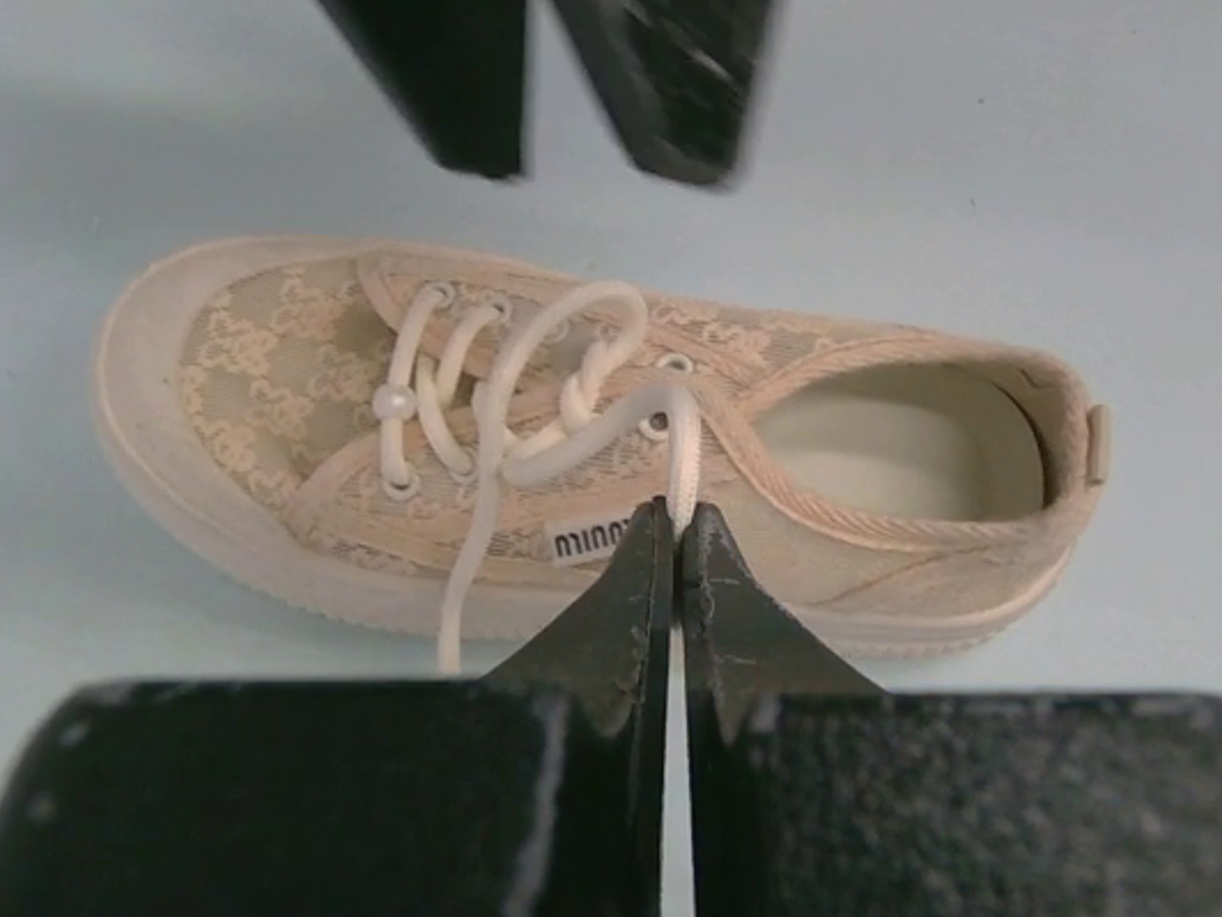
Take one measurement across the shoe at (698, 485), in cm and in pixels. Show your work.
Actual size ≈ 22.0 cm
Edge pixels: (96, 385), (1071, 547)
Size in the image = √((1071 - 96)² + (547 - 385)²) = 988 px
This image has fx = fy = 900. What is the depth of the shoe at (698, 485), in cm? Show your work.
Distance from the camera = focal length · actual size / size in the image = 900 · 22.0 / 988 = 20.0 cm
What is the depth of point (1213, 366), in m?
0.278
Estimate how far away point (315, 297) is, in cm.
21.9
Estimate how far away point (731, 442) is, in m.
0.184
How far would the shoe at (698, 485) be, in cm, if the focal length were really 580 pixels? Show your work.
Distance from the camera = focal length · actual size / size in the image = 580 · 22.0 / 988 = 12.9 cm
